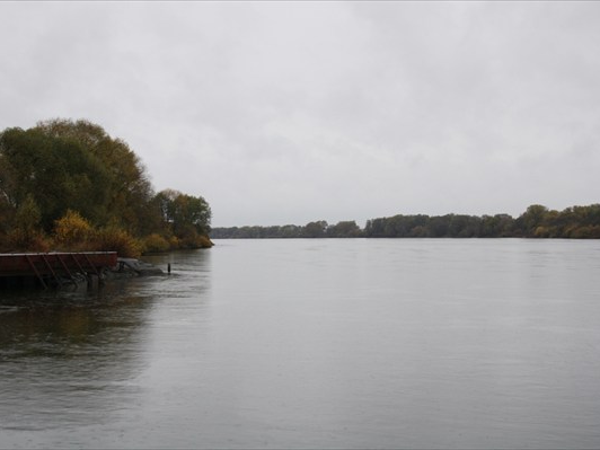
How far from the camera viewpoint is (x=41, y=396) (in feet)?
39.2

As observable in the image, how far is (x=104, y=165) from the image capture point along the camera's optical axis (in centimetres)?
6387

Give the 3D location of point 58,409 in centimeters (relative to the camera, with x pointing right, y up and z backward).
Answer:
(-422, -323, -1112)

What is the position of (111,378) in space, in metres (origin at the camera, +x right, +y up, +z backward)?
(-4.06, -3.29, -13.68)

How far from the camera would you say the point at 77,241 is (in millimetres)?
48092

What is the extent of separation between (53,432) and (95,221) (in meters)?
50.2

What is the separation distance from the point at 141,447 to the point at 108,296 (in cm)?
2342

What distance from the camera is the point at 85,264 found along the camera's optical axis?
1561 inches

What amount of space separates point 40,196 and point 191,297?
91.6 ft

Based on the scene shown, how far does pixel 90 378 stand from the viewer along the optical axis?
13.5 meters

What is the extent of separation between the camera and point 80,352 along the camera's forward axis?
16.4 m

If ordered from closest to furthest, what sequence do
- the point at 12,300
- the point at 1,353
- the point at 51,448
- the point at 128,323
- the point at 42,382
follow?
the point at 51,448 → the point at 42,382 → the point at 1,353 → the point at 128,323 → the point at 12,300

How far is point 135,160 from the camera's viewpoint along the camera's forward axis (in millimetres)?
79561

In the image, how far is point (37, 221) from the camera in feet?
160

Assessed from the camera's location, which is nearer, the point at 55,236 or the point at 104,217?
the point at 55,236

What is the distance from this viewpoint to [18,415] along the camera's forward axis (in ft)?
35.2

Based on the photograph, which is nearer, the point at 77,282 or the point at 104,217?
the point at 77,282

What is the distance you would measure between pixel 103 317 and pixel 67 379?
10490 millimetres

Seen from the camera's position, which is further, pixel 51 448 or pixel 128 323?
pixel 128 323

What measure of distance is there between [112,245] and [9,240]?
7.37 meters

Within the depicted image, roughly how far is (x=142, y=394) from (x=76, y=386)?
1.43 meters

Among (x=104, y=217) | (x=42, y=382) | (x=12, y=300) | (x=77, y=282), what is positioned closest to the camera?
(x=42, y=382)

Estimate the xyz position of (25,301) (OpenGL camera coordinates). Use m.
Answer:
(-12.48, -3.48, -28.94)
